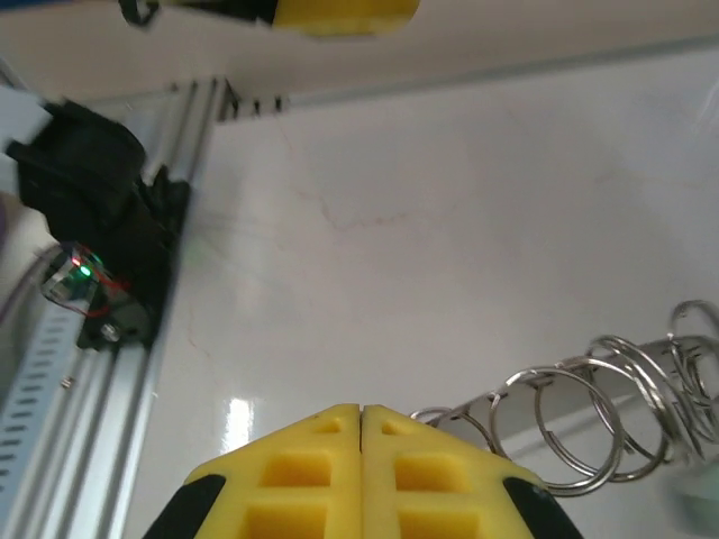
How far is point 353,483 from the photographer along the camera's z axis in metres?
0.062

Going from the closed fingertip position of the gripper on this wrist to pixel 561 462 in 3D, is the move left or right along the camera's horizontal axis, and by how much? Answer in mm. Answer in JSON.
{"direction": "right", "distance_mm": 130}

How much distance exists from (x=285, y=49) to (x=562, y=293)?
47.2cm

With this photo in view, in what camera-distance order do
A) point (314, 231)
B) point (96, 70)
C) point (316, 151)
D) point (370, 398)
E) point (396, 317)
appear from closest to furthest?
point (370, 398) < point (396, 317) < point (314, 231) < point (316, 151) < point (96, 70)

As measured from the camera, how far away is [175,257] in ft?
1.416

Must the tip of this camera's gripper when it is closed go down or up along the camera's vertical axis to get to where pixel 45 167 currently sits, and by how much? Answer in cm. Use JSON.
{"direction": "up", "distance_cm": 10.4}

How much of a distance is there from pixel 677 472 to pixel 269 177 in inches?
16.79

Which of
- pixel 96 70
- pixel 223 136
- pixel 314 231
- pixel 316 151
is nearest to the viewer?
pixel 314 231

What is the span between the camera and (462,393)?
1.040 ft

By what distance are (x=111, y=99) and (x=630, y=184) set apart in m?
0.662

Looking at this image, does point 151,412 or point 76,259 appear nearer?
point 151,412

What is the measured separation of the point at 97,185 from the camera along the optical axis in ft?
1.046

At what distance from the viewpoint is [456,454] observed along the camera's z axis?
71 mm

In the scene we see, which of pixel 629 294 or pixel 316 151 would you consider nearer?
pixel 629 294

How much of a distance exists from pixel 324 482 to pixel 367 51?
62.2 centimetres

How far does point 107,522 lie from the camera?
0.972 feet

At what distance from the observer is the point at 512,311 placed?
13.77 inches

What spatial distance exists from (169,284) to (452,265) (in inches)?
10.26

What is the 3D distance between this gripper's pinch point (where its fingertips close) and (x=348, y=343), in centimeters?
26.0

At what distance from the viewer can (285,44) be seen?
23.02 inches

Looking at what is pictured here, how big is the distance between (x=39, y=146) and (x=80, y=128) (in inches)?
1.19

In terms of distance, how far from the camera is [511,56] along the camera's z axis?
61.4cm

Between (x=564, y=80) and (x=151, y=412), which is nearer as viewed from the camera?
(x=151, y=412)

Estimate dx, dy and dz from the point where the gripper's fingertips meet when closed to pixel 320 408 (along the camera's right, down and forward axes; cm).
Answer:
(-2.8, 6.8, 23.0)

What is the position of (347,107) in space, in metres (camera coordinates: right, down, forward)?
(-0.012, -0.198, 0.538)

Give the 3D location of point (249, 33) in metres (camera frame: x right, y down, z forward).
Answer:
(-0.140, -0.308, 0.570)

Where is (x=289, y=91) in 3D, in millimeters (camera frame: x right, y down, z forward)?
(-97, -255, 630)
